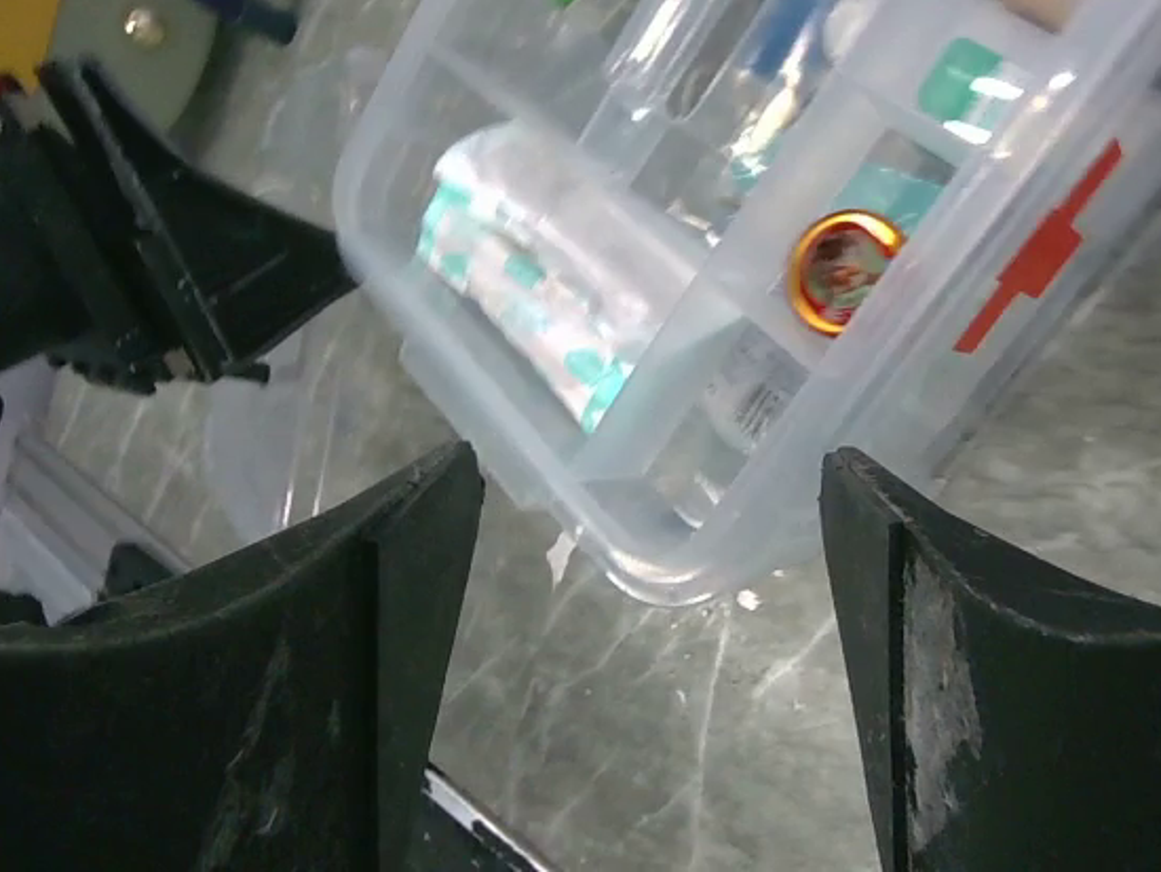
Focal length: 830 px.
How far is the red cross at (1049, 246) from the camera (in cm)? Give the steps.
True size: about 5.8 cm
Opposite edges: (968, 353), (1121, 154)
Apparent size = sqrt((1121 - 968)^2 + (353 - 154)^2) = 251 px
Depth = focal length * true size / apparent size = 830 * 5.8 / 251 = 19.2 cm
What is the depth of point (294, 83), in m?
0.474
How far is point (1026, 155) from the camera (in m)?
0.132
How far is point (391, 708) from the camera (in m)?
0.106
